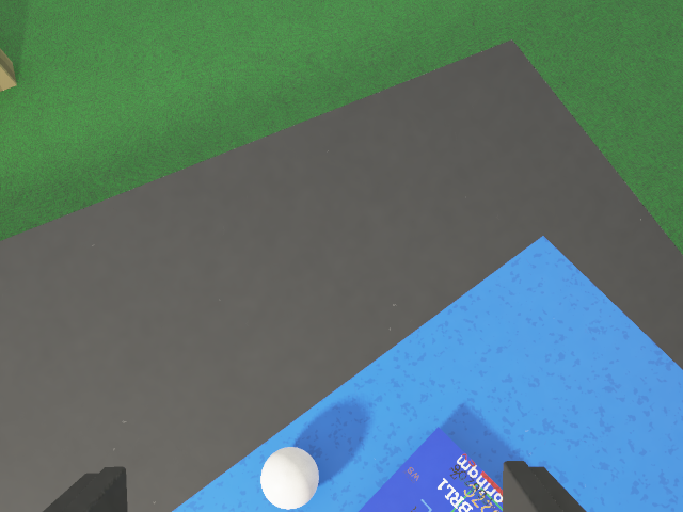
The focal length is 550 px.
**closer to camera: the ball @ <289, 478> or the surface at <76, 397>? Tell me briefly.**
Should be the ball @ <289, 478>.

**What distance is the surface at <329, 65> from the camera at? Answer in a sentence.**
The surface at <329, 65> sits about 184.1 centimetres away.

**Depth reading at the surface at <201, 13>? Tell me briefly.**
Close to 200.5 centimetres.

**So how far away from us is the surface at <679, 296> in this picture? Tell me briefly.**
Roughly 46.0 centimetres.

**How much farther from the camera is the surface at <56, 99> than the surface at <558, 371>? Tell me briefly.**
Approximately 144.6 centimetres.

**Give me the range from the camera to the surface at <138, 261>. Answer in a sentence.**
It's about 52.1 centimetres away.

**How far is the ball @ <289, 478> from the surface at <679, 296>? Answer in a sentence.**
It comes to 35.0 centimetres.

